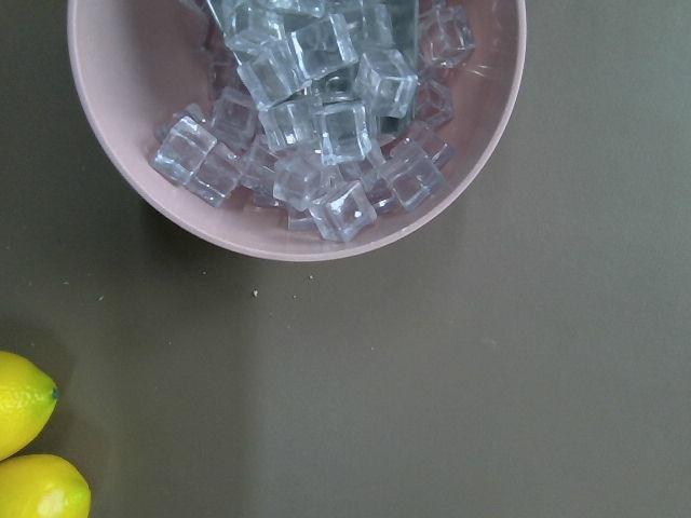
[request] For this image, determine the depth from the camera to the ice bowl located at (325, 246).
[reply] Around 24.4cm.
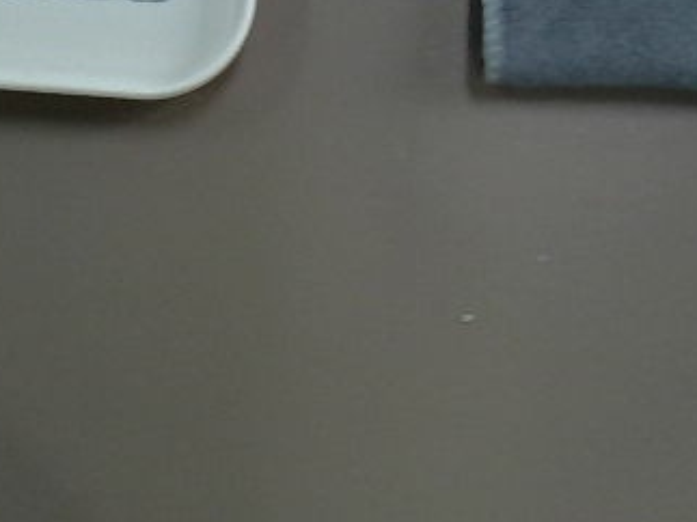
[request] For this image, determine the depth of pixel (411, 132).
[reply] Around 31.2cm.
